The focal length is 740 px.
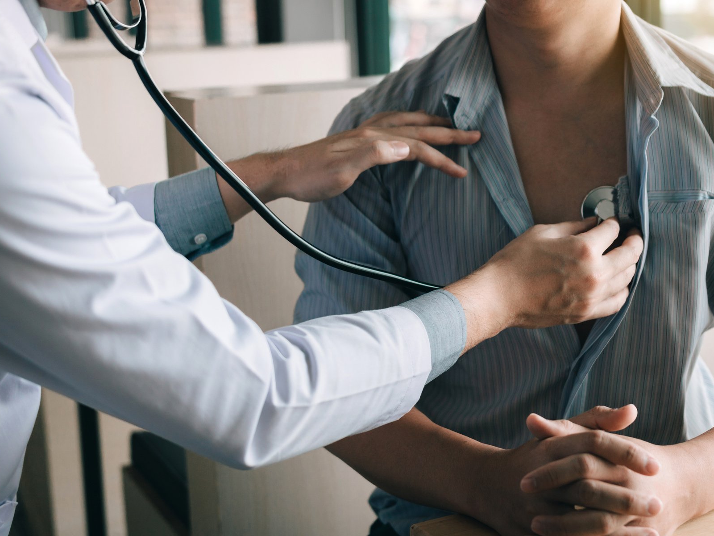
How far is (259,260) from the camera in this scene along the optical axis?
1.36 metres

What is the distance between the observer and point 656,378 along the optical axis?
1.01 metres

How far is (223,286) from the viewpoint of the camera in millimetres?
1333

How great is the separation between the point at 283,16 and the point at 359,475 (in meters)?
2.86

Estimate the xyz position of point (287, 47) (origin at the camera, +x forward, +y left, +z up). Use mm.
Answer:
(2524, 238, 751)

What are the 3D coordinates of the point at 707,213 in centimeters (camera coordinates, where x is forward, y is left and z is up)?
(95, -45, 7)

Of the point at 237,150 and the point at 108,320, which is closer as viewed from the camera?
the point at 108,320

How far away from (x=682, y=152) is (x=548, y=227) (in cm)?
24

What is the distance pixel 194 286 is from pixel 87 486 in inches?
71.3

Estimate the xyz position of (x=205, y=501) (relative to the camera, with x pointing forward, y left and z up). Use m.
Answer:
(1.37, 0.28, -0.43)

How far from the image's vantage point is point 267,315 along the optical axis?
1.39m

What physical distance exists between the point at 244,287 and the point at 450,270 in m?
0.44

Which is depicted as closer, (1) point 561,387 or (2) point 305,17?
(1) point 561,387

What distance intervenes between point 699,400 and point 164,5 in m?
7.15

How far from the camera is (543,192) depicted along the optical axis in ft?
3.43

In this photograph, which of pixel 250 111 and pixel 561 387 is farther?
pixel 250 111

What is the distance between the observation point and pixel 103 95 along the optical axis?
2.33 meters

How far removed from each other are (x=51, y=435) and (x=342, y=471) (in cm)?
180

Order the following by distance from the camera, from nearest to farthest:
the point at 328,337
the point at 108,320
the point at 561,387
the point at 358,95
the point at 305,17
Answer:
1. the point at 108,320
2. the point at 328,337
3. the point at 561,387
4. the point at 358,95
5. the point at 305,17

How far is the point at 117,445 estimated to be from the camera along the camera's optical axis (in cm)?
305

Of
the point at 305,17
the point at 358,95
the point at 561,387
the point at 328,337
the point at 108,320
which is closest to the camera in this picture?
the point at 108,320

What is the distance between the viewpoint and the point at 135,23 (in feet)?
2.93

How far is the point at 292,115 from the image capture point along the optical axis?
53.7 inches
